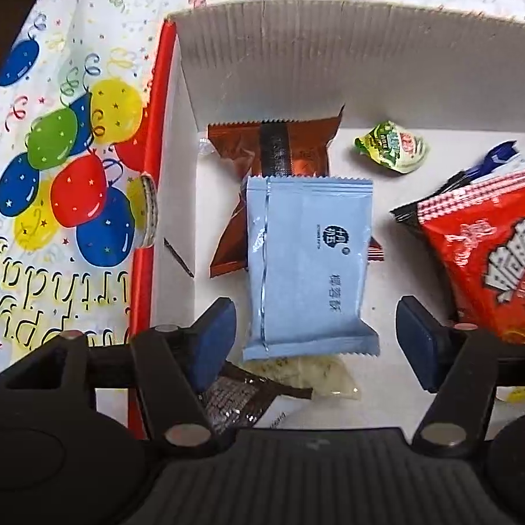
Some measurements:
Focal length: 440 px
Q1. After exchanging the two side halves of this picture, would the left half contain the red chip bag at <503, 238>?
A1. yes

Q2. With image rows numbered from the top starting at zero, is the row number of the brown packet at <274, 147> larger than that of the light blue packet at <309, 228>?
A2. no

